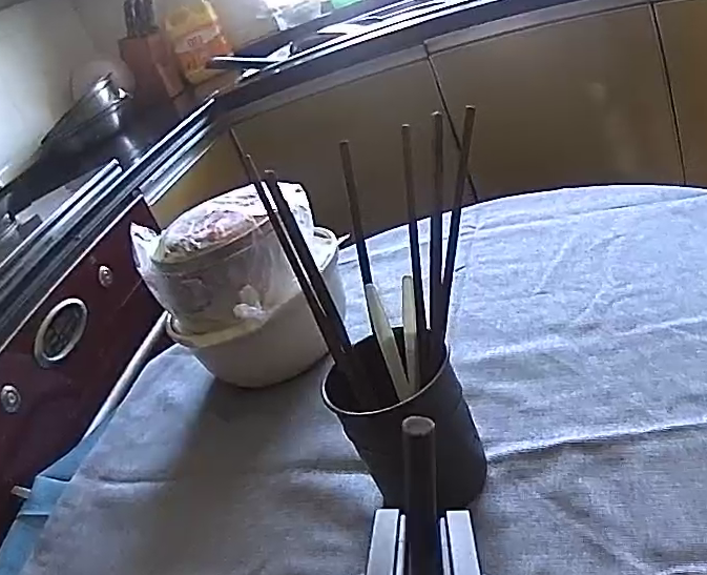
How far from the camera would you say the point at (577,107) is (m)? 1.132 m.
How far from the camera would you say the point at (484,516) is (m)? 0.381 m.
How far from the camera would you say the point at (160,63) is (m)? 1.656 m.
How far from the camera would you say the point at (321,501) is (m)? 0.448 m.
How far from the camera would you say the point at (470,294) is (m)? 0.607 m.
How far from the camera would you say the point at (565,183) is (m)? 1.217 m.
